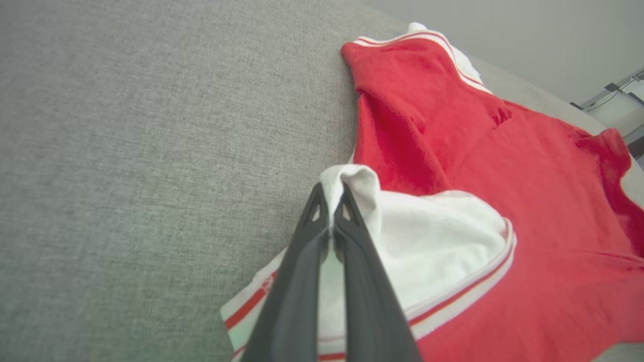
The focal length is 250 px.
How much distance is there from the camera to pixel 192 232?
105 mm

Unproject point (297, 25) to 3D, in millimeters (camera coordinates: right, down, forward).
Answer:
(-20, -121, 199)

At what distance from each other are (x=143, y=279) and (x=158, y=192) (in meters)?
0.04

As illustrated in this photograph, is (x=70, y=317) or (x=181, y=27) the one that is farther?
(x=181, y=27)

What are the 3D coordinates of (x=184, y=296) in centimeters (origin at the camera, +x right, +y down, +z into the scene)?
(-5.4, 4.9, 9.5)

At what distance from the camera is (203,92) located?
13.8cm

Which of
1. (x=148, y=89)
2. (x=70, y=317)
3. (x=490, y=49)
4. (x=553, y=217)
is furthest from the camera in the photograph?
(x=490, y=49)

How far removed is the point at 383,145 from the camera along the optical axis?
5.91 inches

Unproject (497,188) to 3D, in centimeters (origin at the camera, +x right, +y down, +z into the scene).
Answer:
(13.7, 1.2, 18.8)

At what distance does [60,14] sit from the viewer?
13.1cm

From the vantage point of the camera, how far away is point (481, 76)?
292 millimetres

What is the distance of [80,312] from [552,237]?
29.0cm

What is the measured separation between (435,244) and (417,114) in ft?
0.26

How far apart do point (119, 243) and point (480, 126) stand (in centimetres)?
23.5

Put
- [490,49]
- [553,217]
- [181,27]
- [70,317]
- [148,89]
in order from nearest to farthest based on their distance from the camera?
[70,317] → [148,89] → [181,27] → [553,217] → [490,49]

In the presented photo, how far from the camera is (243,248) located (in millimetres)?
110

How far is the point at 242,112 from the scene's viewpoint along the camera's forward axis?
0.14 meters

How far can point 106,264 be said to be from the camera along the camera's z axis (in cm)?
9.0

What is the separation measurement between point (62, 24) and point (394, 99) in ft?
0.64

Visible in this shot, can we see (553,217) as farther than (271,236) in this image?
Yes

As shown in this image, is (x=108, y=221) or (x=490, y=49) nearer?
(x=108, y=221)

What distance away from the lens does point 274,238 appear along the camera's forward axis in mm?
116

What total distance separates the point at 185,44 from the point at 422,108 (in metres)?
0.16
